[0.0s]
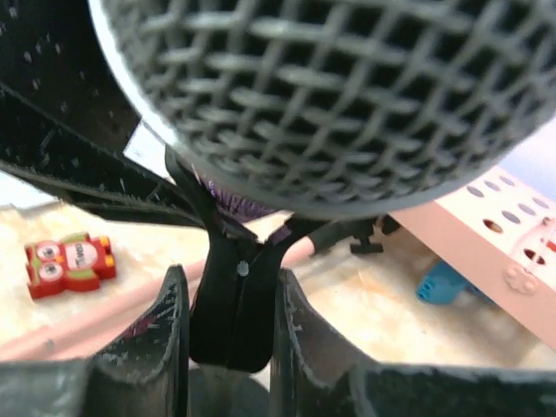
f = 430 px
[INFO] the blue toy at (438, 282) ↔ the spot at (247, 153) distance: 36.9 centimeters.
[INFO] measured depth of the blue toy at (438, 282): 40.2 centimeters.
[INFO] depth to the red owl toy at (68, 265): 34.6 centimeters.
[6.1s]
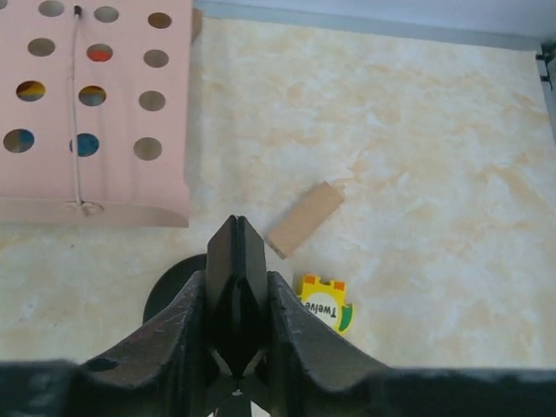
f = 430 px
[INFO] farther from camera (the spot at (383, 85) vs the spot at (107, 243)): The spot at (383, 85).
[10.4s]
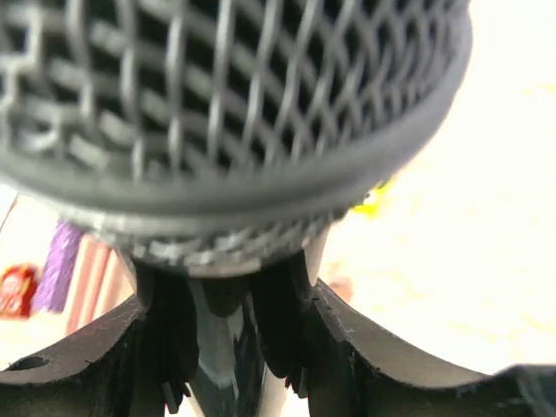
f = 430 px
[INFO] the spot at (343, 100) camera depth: 5.7 centimeters.
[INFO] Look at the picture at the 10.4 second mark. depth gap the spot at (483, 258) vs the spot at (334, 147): 41.8 centimeters.
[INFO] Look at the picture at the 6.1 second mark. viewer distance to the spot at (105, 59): 32.7 centimeters.
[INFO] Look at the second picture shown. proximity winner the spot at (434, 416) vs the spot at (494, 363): The spot at (434, 416).
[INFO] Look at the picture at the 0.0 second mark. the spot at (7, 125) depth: 12.0 centimeters.
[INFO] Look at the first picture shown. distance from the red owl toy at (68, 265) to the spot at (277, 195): 32.1 centimeters.
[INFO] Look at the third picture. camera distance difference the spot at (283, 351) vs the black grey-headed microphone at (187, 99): 6.4 centimeters.
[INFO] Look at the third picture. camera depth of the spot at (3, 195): 62.6 centimeters.
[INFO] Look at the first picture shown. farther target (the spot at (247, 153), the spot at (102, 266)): The spot at (102, 266).
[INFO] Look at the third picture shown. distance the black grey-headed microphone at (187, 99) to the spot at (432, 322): 46.9 centimeters.
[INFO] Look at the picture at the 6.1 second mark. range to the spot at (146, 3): 36.3 centimeters.
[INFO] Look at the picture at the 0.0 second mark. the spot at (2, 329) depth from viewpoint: 31.1 centimeters.
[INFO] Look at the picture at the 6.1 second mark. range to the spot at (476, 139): 45.1 centimeters.
